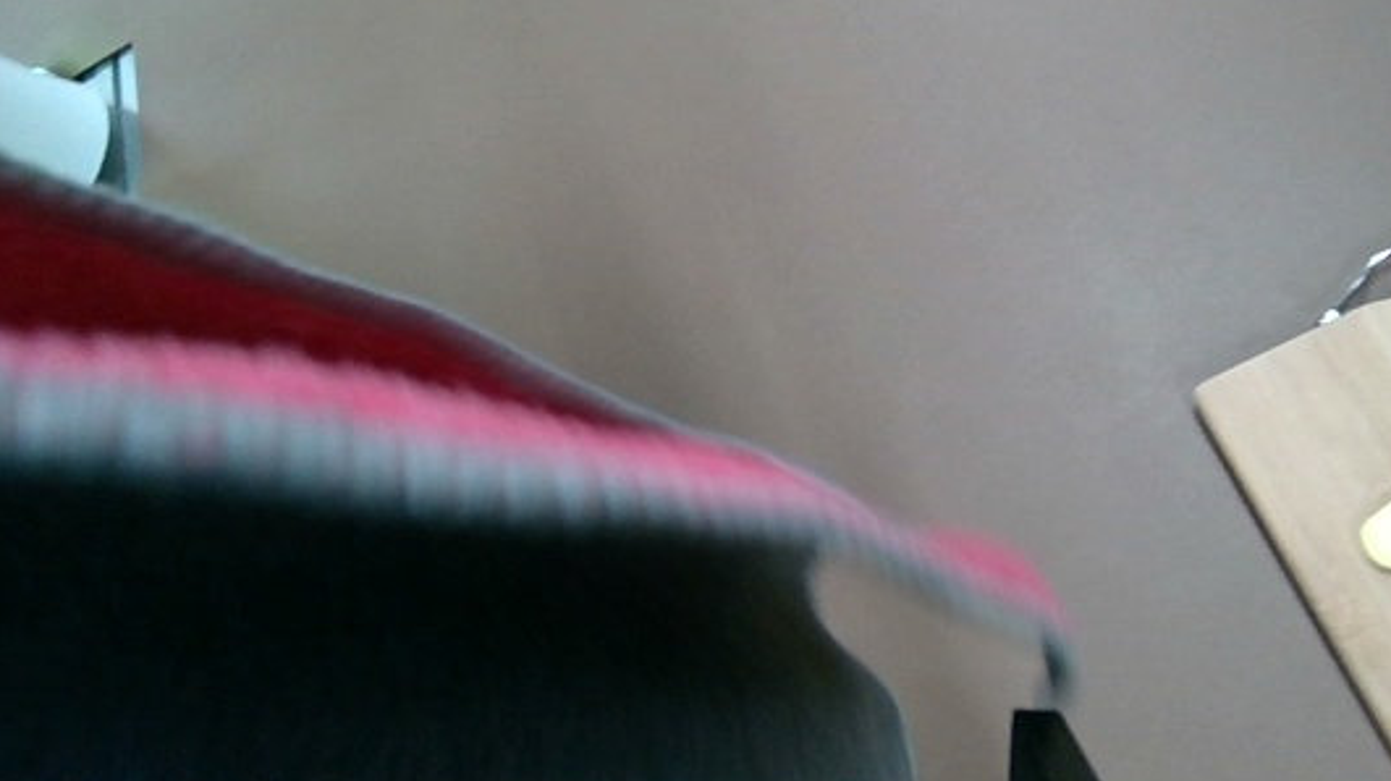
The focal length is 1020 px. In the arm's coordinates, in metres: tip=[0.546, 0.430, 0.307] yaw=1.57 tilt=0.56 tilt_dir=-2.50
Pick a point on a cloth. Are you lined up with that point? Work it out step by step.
Cloth: at (333, 601)
Spot straight below the gripper: (712, 724)
Error right in the picture ≈ -0.032 m
Error up in the picture ≈ 0.017 m
Picture right, in the arm's axes = (cos(yaw), sin(yaw)) = (cos(1.57), sin(1.57)) = (0.001, 1.000)
Picture up, in the arm's axes = (-sin(yaw), cos(yaw)) = (-1.000, 0.001)
Move = error right * picture right + error up * picture up = -0.032 * (0.001, 1.000) + 0.017 * (-1.000, 0.001) = (-0.017, -0.032) m
Target = tip + move = (0.546, 0.430) + (-0.017, -0.032) = (0.529, 0.398) m
Distance to move = sqrt((-0.017)^2 + (-0.032)^2) = 0.036 m
Lined up (within 0.02 m)? 0.036 >= 0.02, so no
